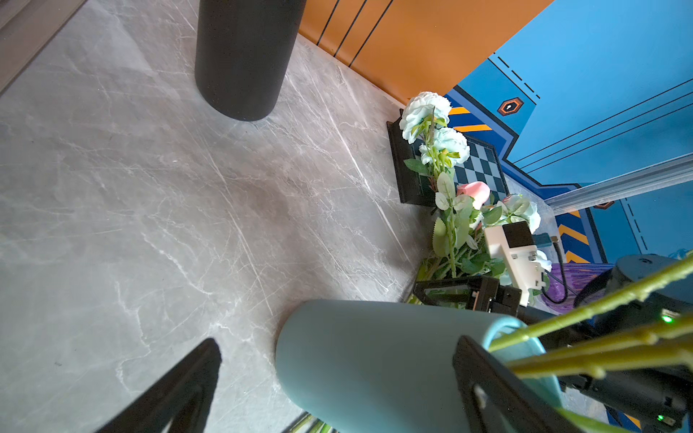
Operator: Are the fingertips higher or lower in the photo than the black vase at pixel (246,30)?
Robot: lower
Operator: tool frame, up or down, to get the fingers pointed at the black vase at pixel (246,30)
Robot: up
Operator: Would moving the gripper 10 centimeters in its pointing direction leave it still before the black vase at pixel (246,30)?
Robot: yes
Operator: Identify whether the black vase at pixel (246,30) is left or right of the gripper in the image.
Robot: left
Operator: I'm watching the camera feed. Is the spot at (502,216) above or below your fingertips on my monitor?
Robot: above
